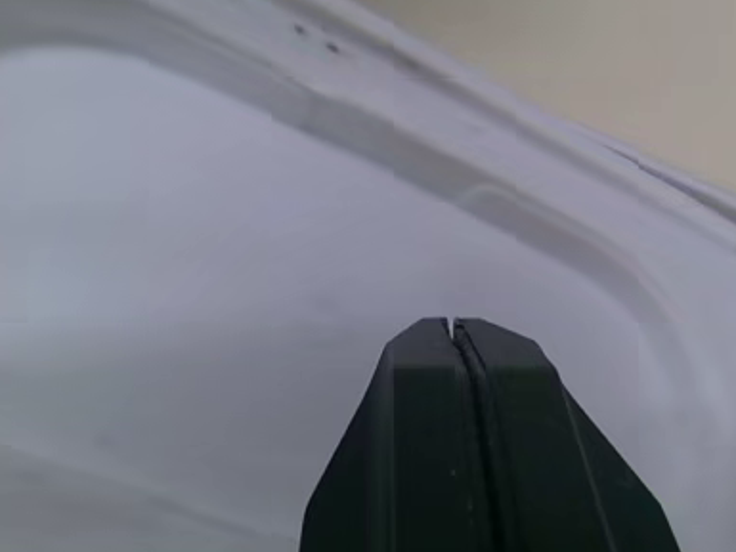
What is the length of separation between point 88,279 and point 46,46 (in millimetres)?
36

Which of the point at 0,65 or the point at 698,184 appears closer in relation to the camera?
the point at 0,65

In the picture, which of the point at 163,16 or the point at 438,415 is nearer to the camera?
the point at 438,415

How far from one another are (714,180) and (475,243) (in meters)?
0.076

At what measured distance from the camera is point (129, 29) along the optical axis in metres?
0.117

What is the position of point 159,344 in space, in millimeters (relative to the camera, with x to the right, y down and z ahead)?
(-27, 9, 100)

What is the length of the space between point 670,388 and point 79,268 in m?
0.105

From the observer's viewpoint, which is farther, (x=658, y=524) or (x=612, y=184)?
(x=612, y=184)

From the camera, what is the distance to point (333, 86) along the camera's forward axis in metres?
0.128

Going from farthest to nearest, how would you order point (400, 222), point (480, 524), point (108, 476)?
1. point (400, 222)
2. point (108, 476)
3. point (480, 524)

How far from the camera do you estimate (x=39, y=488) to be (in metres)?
0.086

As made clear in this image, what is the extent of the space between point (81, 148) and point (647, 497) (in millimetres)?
87

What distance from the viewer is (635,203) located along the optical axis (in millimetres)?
153

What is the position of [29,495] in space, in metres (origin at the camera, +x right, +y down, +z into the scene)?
(-0.038, 0.025, 0.085)

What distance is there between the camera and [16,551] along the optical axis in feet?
0.264

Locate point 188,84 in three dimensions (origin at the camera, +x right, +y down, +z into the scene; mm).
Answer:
(-28, -30, 119)

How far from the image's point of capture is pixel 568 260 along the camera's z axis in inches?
5.52

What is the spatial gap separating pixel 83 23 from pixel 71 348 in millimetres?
51

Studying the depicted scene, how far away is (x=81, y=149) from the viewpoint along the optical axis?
0.356 ft

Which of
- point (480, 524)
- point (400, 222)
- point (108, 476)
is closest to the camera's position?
point (480, 524)

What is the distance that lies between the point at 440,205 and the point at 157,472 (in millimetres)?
65

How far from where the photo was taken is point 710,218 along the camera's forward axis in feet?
0.538

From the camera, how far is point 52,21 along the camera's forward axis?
0.112 meters
